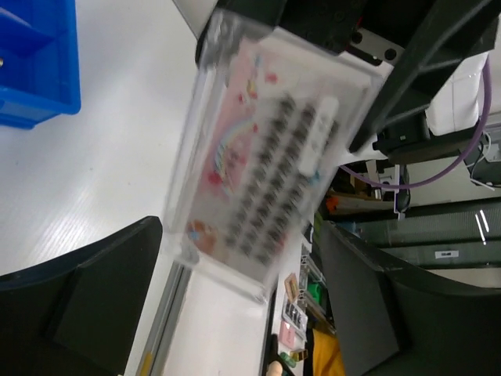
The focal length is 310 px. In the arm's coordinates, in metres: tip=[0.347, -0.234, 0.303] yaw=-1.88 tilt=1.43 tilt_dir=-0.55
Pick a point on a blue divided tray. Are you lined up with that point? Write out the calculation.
Blue divided tray: at (39, 48)
Where the gripper would land if it went straight down: (237, 225)
Offset right in the image: about -0.030 m
Offset up in the image: about 0.228 m
Image right, in the arm's axes = (cos(yaw), sin(yaw)) = (cos(-1.88), sin(-1.88)) = (-0.304, -0.953)
Image up, in the arm's axes = (-sin(yaw), cos(yaw)) = (0.953, -0.304)
Move = offset right * image right + offset up * image up = -0.030 * (-0.304, -0.953) + 0.228 * (0.953, -0.304) = (0.226, -0.041) m
Target = tip + move = (0.347, -0.234) + (0.226, -0.041) = (0.573, -0.275) m
Distance to move = sqrt(0.226^2 + (-0.041)^2) = 0.230 m
Lined up (within 0.02 m)? 0.230 >= 0.02, so no
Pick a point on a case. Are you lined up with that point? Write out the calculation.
Case: at (279, 107)
Where the gripper would land if it went straight down: (237, 225)
Offset right in the image: about -0.031 m, ignoring height (the point only appears right of the landing spot because of the viewpoint)
Offset up in the image: about 0.034 m
Image right, in the arm's axes = (cos(yaw), sin(yaw)) = (cos(-1.88), sin(-1.88)) = (-0.304, -0.953)
Image up, in the arm's axes = (-sin(yaw), cos(yaw)) = (0.953, -0.304)
Move = offset right * image right + offset up * image up = -0.031 * (-0.304, -0.953) + 0.034 * (0.953, -0.304) = (0.042, 0.019) m
Target = tip + move = (0.347, -0.234) + (0.042, 0.019) = (0.389, -0.215) m
Distance to move = sqrt(0.042^2 + 0.019^2) = 0.046 m
Lined up (within 0.02 m)? 0.046 >= 0.02, so no
